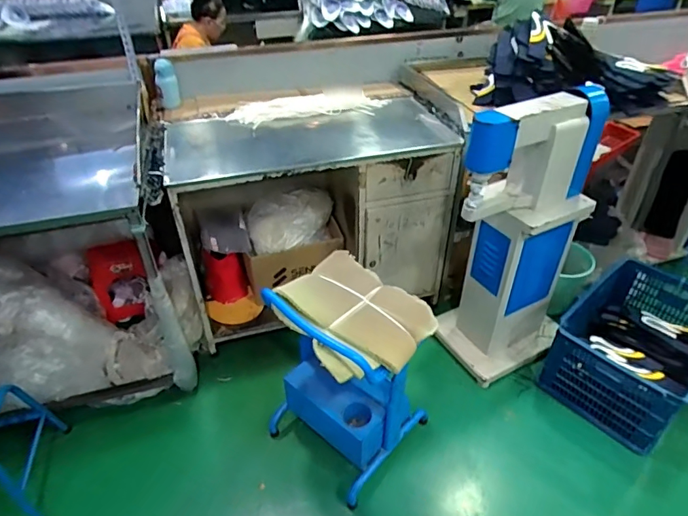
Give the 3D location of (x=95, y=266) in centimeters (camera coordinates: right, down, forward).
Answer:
(-103.8, 3.7, 194.6)

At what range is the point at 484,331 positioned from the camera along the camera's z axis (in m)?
1.705

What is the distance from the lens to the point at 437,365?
1.730 metres

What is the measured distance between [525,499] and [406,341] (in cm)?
75.7

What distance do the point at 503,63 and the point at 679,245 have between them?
1175mm

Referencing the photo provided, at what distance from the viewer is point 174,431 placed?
5.234 feet

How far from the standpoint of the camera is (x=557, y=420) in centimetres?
156.0

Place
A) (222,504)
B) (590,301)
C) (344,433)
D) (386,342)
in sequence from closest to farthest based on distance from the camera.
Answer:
(386,342) → (344,433) → (222,504) → (590,301)

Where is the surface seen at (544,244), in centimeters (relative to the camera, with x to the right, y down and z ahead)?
(64.5, -4.3, 150.0)

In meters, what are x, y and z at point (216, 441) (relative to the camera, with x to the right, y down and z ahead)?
(-0.437, 0.626, 1.591)

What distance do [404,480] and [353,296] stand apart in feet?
1.933

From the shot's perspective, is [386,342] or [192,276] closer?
[386,342]

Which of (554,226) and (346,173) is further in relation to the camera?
(346,173)

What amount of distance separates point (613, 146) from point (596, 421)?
60.66 inches

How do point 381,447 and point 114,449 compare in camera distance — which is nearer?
point 381,447

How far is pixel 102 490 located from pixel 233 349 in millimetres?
640

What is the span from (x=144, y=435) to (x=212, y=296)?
0.568 meters

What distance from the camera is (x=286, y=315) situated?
1183 mm

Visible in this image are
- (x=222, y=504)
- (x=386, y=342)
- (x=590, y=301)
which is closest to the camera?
(x=386, y=342)

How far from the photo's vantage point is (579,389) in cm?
154.7

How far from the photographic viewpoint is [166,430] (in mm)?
1595

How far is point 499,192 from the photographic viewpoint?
4.763 feet

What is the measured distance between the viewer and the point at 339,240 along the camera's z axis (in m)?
1.914
